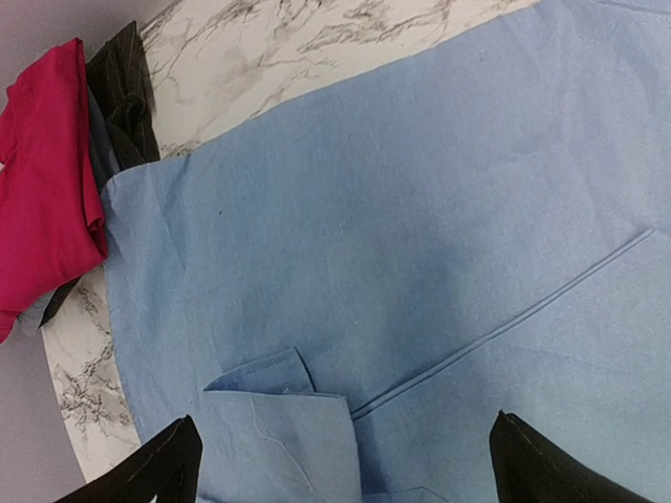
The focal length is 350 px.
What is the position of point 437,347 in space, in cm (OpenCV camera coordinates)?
(5.0, 4.6, 17.7)

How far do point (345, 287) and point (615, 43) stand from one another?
235mm

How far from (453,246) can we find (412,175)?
45 mm

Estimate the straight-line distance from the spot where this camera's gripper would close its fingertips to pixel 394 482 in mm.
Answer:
117

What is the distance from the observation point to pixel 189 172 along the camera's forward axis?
0.231 m

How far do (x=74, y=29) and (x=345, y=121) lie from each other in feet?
1.152

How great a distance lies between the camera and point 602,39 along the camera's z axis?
152mm

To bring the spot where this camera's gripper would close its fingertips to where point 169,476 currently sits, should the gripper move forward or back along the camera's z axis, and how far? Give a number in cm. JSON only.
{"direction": "back", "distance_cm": 1.8}

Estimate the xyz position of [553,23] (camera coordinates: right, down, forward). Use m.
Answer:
(0.134, -0.149, 0.162)

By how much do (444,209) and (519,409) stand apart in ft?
0.375

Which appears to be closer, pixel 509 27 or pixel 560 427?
pixel 560 427

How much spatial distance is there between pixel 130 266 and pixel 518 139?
0.263m

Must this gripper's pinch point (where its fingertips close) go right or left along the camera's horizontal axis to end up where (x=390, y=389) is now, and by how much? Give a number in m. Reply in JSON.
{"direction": "right", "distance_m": 0.025}

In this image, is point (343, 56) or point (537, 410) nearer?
point (537, 410)

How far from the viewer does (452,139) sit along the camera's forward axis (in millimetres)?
181

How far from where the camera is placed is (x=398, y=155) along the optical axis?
0.190 metres

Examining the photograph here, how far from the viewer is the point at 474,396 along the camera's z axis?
0.551ft

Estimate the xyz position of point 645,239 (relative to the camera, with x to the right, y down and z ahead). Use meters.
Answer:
(0.164, -0.010, 0.143)

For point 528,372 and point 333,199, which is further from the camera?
point 333,199

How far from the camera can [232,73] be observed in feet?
0.765

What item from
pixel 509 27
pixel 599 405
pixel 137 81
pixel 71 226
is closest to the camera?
pixel 599 405

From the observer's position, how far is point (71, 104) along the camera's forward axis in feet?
0.640

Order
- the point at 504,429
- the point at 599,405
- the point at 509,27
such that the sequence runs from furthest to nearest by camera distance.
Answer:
the point at 509,27 > the point at 599,405 > the point at 504,429

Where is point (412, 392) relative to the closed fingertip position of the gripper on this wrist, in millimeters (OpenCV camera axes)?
(37, 19, 86)

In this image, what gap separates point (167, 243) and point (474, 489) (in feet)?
0.826

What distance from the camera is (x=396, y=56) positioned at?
19.4 centimetres

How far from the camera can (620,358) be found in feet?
0.461
